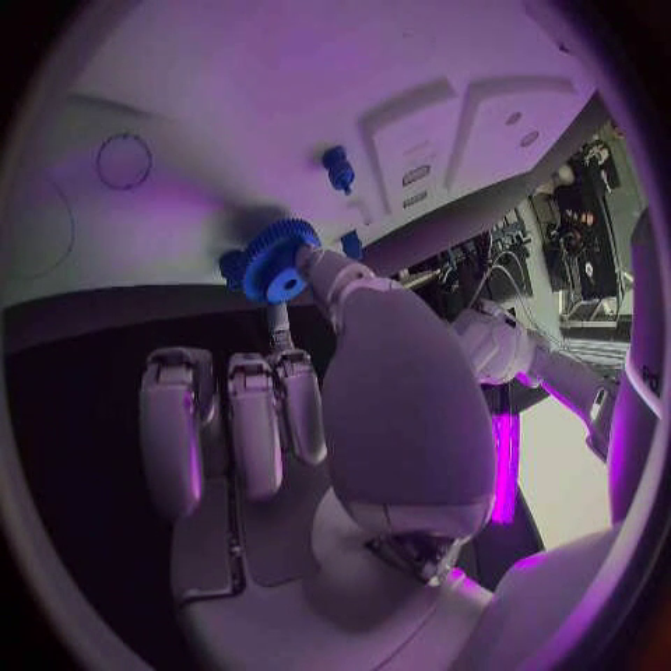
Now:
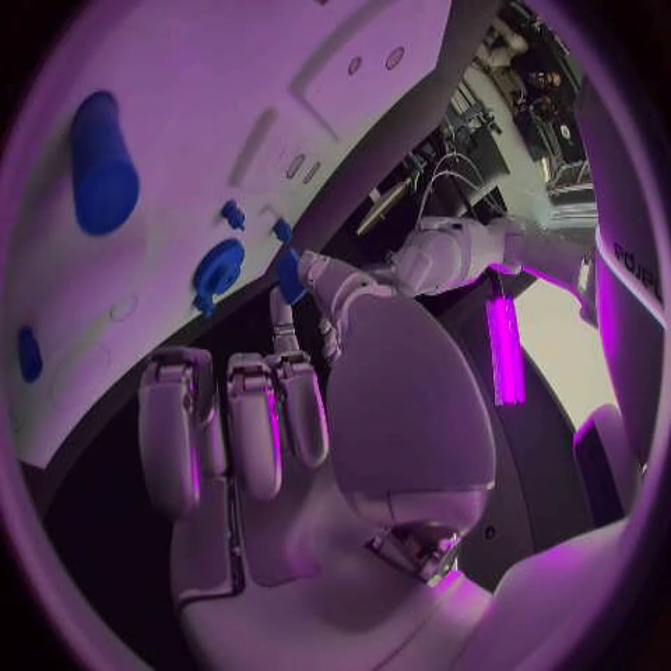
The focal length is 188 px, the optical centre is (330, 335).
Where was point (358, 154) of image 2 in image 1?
[441, 215]
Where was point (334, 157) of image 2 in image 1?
[431, 200]
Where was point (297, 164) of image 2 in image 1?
[417, 174]
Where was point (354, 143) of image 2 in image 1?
[449, 199]
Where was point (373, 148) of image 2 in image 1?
[451, 218]
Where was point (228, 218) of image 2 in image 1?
[331, 169]
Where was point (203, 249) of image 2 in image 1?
[274, 187]
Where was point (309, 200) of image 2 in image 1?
[383, 233]
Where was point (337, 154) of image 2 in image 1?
[434, 199]
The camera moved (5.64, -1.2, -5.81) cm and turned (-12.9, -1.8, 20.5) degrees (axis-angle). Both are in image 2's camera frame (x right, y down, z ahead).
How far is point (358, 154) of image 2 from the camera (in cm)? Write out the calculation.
In image 1: (441, 215)
Lens distortion: too large to triangulate
Depth ≈ 23.5 cm
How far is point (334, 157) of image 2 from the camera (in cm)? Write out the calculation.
In image 1: (431, 200)
Lens distortion: too large to triangulate
Depth ≈ 19.2 cm
